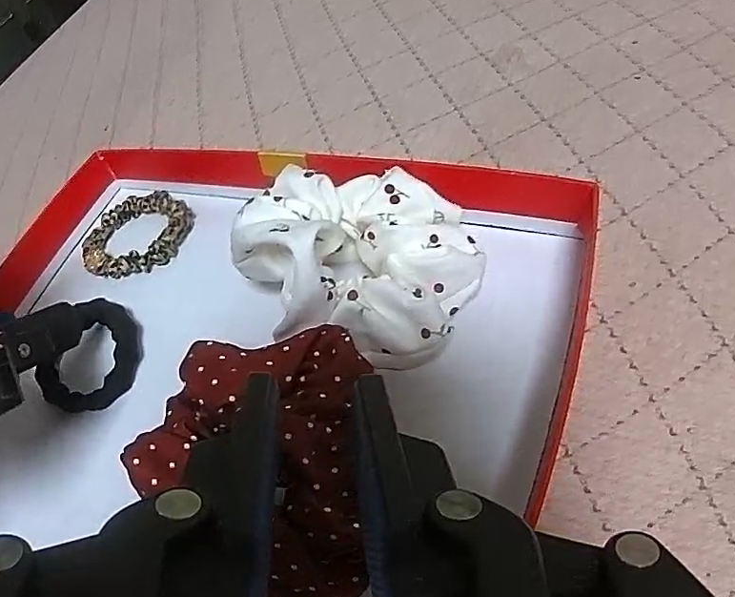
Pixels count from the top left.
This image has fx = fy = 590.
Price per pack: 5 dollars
What depth would a depth sensor at the camera report for the white scrunchie at pixel (368, 255)?
Around 7.8 inches.

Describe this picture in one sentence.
A black gripper reaches over a dark red dotted scrunchie in a shallow red-rimmed box that also holds other hair ties, all resting on a pale patterned fabric surface.

the depth at the point at (88, 195)?
It's roughly 11.8 inches from the lens.

How much distance separates the camera from the dark red dotted scrunchie at pixel (318, 440)?
It's about 6.4 inches away.

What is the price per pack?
The price per pack is 5 dollars.

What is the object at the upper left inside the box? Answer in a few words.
A small patterned hair tie

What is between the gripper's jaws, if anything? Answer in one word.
Scrunchie

